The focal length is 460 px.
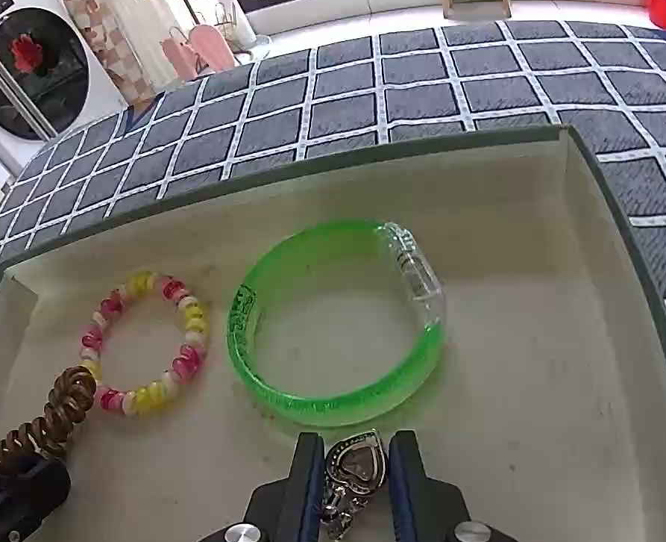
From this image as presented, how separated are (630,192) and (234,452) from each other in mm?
182

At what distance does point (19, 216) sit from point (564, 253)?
38.2 cm

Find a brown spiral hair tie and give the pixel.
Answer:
(55, 413)

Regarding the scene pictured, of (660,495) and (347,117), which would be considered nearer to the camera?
(660,495)

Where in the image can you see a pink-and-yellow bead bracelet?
[145,343]

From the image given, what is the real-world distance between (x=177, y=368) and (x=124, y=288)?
0.060m

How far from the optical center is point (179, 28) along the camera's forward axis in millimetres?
1577

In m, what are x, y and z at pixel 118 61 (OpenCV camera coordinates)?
(-0.845, -0.853, 1.544)

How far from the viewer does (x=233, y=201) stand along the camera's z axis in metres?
0.177

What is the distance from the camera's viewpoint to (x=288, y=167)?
0.172m

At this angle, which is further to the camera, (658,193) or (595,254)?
(658,193)

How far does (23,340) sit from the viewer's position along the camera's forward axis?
21.2 cm

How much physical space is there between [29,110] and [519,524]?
129.6 cm

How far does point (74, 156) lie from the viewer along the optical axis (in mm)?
339

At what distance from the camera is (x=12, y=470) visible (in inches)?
4.88

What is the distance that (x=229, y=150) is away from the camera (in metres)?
0.254

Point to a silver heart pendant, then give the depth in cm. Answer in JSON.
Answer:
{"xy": [353, 473], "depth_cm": 11.8}

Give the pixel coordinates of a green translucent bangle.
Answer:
(335, 324)

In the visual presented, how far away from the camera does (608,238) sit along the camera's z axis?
12.3 centimetres

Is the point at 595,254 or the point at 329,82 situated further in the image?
the point at 329,82

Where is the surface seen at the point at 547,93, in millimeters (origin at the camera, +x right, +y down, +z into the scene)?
(110, -96, 209)

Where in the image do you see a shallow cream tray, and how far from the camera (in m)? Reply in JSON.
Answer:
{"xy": [626, 287], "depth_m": 0.113}
